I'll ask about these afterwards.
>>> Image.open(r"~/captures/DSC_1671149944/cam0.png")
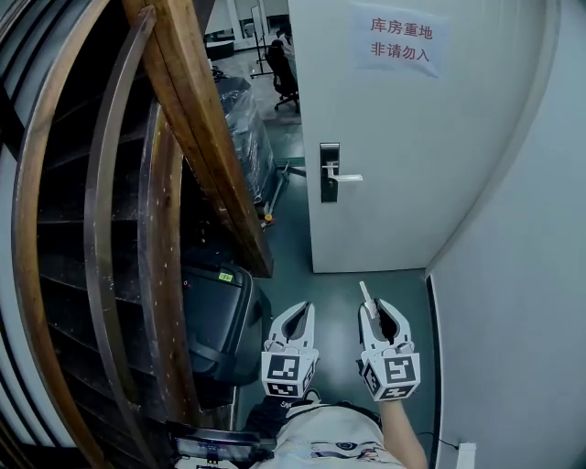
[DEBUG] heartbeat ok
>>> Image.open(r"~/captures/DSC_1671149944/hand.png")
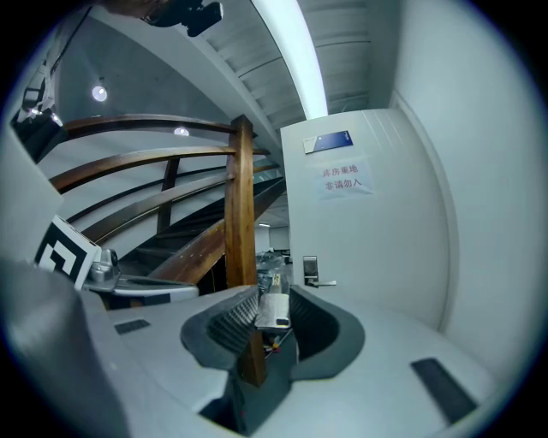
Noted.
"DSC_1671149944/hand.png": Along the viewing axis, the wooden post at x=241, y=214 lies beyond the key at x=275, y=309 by 0.690 m.
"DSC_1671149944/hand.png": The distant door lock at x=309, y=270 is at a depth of 0.599 m.
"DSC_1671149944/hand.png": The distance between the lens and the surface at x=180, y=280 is 0.499 m.
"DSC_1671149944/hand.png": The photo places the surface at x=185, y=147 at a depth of 0.500 m.
